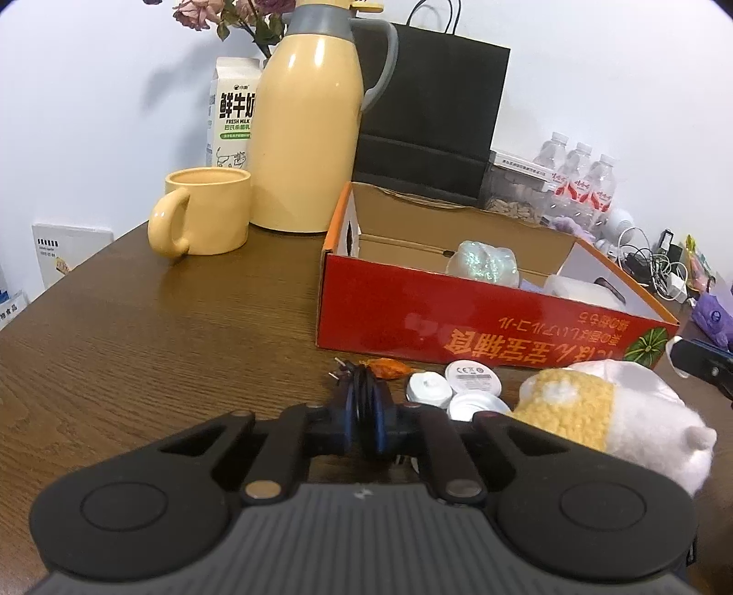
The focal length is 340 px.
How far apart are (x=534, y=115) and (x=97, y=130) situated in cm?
98.5

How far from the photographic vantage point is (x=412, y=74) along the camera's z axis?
43.8 cm

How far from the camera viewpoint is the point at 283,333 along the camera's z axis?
242mm

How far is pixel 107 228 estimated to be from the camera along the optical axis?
694 mm

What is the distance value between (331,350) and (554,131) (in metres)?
0.630

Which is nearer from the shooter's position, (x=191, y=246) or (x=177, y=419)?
(x=177, y=419)

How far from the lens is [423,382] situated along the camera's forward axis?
0.678ft

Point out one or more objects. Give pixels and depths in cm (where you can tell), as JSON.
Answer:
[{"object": "brown wooden table", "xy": [138, 348], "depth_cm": 19.7}, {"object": "coiled black cable", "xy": [363, 403]}]

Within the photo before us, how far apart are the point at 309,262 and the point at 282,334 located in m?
0.126

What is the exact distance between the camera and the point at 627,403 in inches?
4.86

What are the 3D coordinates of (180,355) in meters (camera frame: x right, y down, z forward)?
(-0.122, 0.033, 0.201)

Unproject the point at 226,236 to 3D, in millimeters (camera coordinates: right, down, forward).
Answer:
(-144, -72, 329)

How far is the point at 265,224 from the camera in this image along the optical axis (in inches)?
15.76

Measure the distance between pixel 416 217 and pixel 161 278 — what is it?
0.299 metres

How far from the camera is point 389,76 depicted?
0.337m

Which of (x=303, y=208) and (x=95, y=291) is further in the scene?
(x=303, y=208)

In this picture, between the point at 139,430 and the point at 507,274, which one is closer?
the point at 139,430

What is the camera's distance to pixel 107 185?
24.98 inches
